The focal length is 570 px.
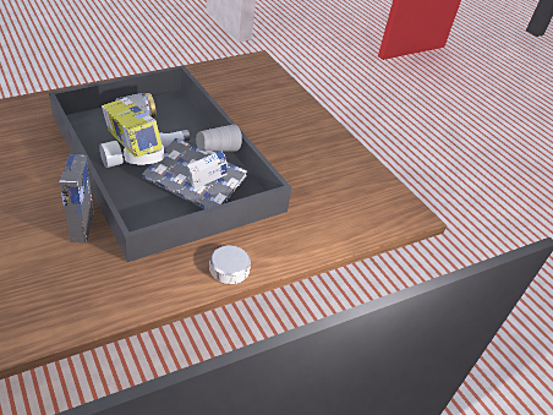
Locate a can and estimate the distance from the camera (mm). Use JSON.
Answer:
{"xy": [229, 265], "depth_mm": 1170}

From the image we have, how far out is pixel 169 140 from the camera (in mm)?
1448

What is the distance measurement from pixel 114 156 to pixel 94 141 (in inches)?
5.59

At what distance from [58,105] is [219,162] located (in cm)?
50.6

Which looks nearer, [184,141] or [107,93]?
[184,141]

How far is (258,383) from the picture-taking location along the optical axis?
0.959 m

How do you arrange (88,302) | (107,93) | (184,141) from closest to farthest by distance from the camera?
(88,302)
(184,141)
(107,93)

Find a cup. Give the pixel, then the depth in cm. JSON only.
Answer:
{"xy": [219, 138], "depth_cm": 138.7}

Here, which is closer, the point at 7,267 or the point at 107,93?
the point at 7,267

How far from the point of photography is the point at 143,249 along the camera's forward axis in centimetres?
118.4

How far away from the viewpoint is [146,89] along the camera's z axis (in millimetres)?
1639

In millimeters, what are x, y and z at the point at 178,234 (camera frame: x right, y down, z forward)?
(-213, 57, 1212)

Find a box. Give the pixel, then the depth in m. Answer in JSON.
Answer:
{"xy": [77, 197], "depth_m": 1.118}

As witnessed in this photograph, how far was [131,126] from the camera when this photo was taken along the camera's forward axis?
49.53 inches

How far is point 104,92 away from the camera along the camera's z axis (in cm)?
156.9

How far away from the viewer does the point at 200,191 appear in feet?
4.326

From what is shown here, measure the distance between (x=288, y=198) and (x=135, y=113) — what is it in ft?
1.353

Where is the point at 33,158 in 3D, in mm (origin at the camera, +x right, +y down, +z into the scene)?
(-619, -127, 1396)

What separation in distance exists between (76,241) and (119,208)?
0.453 ft

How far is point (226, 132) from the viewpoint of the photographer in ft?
4.590
